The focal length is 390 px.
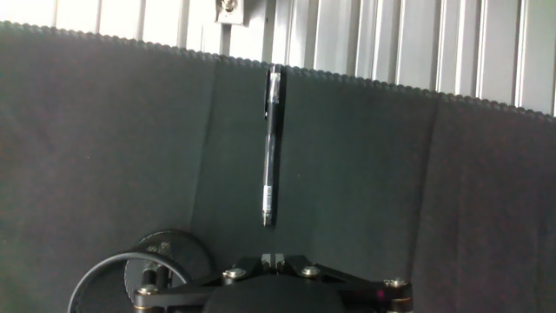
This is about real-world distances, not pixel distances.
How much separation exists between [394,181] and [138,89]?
25.1 centimetres

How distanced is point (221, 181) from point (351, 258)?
5.49 inches

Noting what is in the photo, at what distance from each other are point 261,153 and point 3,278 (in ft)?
0.839

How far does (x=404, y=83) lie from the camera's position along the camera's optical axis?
0.371m

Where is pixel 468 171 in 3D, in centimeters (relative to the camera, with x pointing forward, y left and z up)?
(36.9, -17.6, -1.8)

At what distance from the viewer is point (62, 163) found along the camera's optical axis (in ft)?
1.165

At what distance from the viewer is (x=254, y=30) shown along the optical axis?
368 mm

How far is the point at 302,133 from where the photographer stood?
36.5cm

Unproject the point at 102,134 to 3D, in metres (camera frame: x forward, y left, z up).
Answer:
(0.358, 0.161, 0.017)

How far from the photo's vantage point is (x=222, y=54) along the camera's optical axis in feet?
1.200

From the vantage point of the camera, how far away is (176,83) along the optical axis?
1.187 ft

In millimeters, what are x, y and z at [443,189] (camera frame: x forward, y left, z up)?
(368, -152, -35)

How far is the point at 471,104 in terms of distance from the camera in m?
0.371

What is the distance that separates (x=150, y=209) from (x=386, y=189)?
217 mm

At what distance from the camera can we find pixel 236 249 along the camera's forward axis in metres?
0.359

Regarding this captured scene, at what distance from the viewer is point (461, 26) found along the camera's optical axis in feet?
1.226

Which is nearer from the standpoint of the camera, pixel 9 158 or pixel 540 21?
pixel 9 158

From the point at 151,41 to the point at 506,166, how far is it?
0.350 m

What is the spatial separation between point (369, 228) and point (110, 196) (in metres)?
0.238
